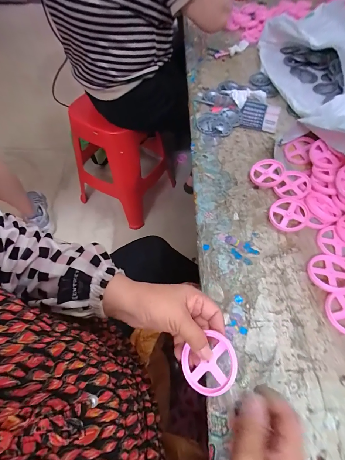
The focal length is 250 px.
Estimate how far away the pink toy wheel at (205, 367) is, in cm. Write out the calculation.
Endpoints: (209, 329), (209, 396)
Real size: about 7.5 cm
Apparent size = 396 - 329 = 67 px
Depth = focal length * real size / apparent size = 250 * 7.5 / 67 = 28.0 cm
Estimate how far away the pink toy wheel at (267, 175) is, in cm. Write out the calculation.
Endpoints: (249, 173), (284, 173)
Real size: about 6.9 cm
Apparent size = 284 - 249 = 35 px
Depth = focal length * real size / apparent size = 250 * 6.9 / 35 = 49.3 cm
